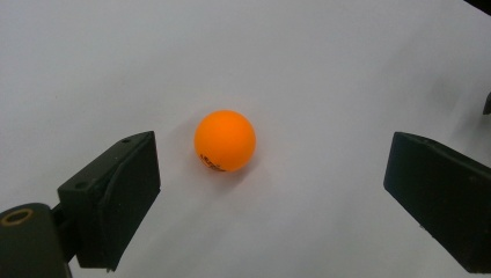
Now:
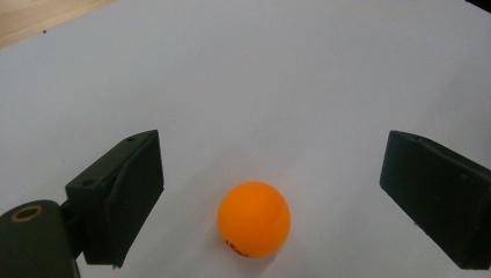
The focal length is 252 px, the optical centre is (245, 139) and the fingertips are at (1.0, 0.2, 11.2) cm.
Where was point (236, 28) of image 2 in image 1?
out of view
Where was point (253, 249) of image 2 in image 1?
[223, 160]
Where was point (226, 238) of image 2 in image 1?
[201, 152]
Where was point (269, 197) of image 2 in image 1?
[239, 123]
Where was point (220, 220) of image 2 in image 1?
[196, 137]
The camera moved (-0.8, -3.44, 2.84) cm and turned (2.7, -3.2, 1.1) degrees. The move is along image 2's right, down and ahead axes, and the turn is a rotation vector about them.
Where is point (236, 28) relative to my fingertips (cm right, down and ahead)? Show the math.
In image 1: out of view, so can't triangulate
Depth by eye ≈ 24.0 cm
Right of the camera = (x - centre x) × depth / focal length = (236 - 245) × 24.0 / 252 = -0.9 cm
Down from the camera = (y - centre y) × depth / focal length = (28 - 139) × 24.0 / 252 = -10.6 cm
Offset = (right, down, depth) - fingertips = (-0.9, -10.6, 24.0) - (1.0, 0.2, 11.2) = (-1.9, -10.8, 12.8) cm
Between the fingers? no
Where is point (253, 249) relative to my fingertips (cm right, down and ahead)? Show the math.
In image 1: (223, 160)
Lens distortion: small
With the camera's turn undone = (223, 160) rotated by (-2.7, 3.2, -1.1) degrees = (238, 172)
Shift in y = 172 - 249 = -77 px
Pixels from centre = 172 - 139 = 33 px
Depth = (focal length × move down - pixels from centre × move ahead) / shift = (252 × (-3.44) - 33 × 2.84) / (-77) = (-866.88 - 93.72) / (-77) = -960.6 / (-77) = 12.5 cm
Right of the camera = (x - centre x) × depth / focal length = (253 - 245) × 12.5 / 252 = 0.4 cm
Down from the camera = (y - centre y) × depth / focal length = (249 - 139) × 12.5 / 252 = 5.5 cm
Offset = (right, down, depth) - fingertips = (0.4, 5.5, 12.5) - (1.0, 0.2, 11.2) = (-0.6, 5.3, 1.3) cm
Between the fingers? no
